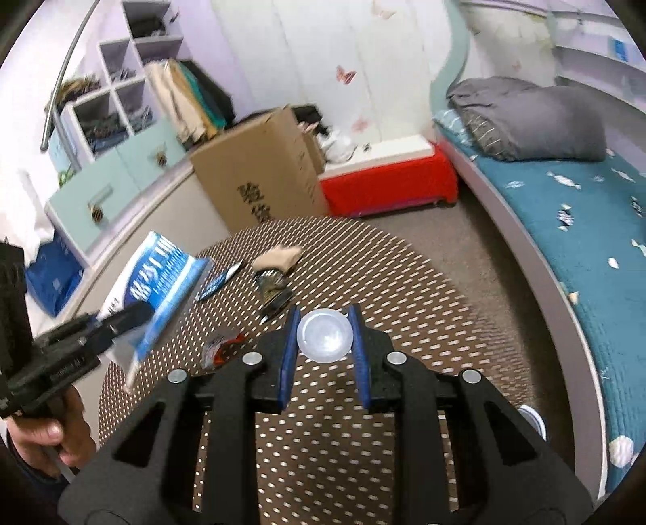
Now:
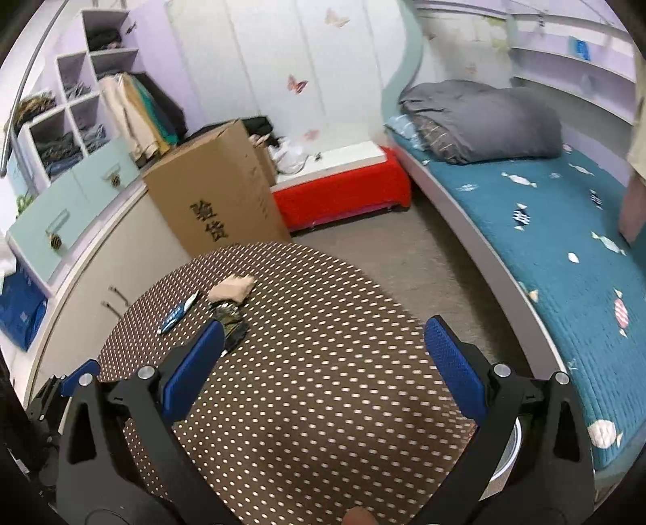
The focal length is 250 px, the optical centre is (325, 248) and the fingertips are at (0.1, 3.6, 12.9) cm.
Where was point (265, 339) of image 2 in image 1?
[309, 308]
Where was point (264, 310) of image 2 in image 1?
[310, 279]
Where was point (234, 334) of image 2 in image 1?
[276, 301]
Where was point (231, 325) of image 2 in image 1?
[274, 292]
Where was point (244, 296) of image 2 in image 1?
[290, 266]
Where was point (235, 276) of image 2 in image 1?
[282, 246]
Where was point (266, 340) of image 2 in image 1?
[310, 309]
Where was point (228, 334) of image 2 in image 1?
[270, 302]
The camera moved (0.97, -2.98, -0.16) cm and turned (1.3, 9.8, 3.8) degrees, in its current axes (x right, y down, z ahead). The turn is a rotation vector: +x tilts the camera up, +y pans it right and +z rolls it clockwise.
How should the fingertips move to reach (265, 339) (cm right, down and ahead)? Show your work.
In image 1: (309, 308)
Lens distortion: too large to triangulate
Estimated depth ~ 27.1 cm
Right of the camera ~ -7.0 cm
Down from the camera ~ 10.6 cm
Offset = (right, down, depth) - fingertips = (-7.0, 10.6, 27.1) - (0.1, 3.6, 12.9) = (-7.1, 7.0, 14.2) cm
Between the fingers? no
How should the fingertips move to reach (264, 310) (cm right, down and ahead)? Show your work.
In image 1: (310, 279)
Lens distortion: too large to triangulate
Estimated depth ~ 30.5 cm
Right of the camera ~ -7.7 cm
Down from the camera ~ 7.9 cm
Offset = (right, down, depth) - fingertips = (-7.7, 7.9, 30.5) - (0.1, 3.6, 12.9) = (-7.8, 4.3, 17.6) cm
Between the fingers? no
